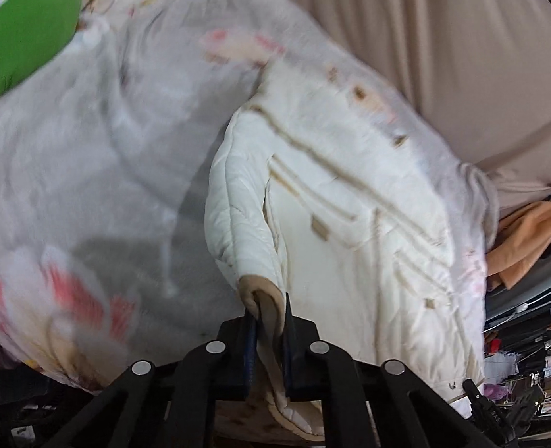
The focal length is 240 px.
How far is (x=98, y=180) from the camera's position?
191mm

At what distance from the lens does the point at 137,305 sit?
174 millimetres

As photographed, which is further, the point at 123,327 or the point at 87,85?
the point at 87,85

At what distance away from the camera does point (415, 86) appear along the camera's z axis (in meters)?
0.543

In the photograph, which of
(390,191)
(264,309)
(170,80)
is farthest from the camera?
(390,191)

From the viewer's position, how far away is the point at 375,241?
1.025 feet

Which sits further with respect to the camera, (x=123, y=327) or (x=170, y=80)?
(x=170, y=80)

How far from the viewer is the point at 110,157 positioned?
7.96 inches

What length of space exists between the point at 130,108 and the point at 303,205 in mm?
237

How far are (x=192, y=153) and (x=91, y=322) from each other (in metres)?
0.201

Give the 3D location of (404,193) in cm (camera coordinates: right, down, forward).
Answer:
(21.5, -5.4, 37.0)

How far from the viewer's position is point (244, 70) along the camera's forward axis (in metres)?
0.368

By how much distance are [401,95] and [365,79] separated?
0.154 m

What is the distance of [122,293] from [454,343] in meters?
0.597

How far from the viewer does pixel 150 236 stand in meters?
0.201

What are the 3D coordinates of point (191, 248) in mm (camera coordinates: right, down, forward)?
(-75, 21, 210)

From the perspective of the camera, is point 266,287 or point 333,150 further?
point 333,150

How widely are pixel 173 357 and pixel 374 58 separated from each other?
75.6cm

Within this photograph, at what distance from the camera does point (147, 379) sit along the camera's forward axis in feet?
0.187

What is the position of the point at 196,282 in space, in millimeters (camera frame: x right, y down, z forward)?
(-68, 50, 200)

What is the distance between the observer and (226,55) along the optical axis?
36.3 centimetres

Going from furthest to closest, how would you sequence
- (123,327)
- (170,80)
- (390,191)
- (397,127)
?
(397,127) → (390,191) → (170,80) → (123,327)

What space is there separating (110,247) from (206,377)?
176mm
